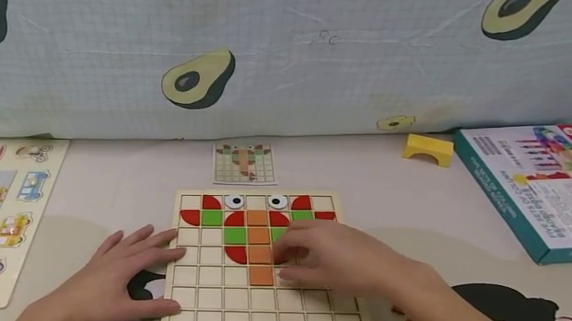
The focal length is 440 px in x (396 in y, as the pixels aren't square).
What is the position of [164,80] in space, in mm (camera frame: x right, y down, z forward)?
(-151, -112, 534)

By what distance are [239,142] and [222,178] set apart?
0.08 m

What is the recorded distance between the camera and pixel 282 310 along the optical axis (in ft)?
1.62

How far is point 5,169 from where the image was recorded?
0.57 metres

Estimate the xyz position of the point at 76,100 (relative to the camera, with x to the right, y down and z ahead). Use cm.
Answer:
(-27.5, -8.8, 54.1)

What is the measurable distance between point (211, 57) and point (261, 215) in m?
0.23

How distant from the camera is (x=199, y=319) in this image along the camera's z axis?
1.546 ft

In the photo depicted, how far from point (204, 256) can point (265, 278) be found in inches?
3.03

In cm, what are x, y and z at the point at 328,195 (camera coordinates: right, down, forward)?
(5.5, 5.2, 61.8)

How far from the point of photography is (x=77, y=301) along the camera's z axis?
414 millimetres

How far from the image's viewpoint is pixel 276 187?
0.62m

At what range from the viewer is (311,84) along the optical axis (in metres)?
0.57

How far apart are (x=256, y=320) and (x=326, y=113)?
1.025 feet

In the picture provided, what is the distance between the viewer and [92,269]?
45.1 centimetres

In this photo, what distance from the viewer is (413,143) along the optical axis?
2.240ft

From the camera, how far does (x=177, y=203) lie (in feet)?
1.90

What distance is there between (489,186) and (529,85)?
0.511ft

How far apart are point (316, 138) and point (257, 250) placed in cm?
23.2
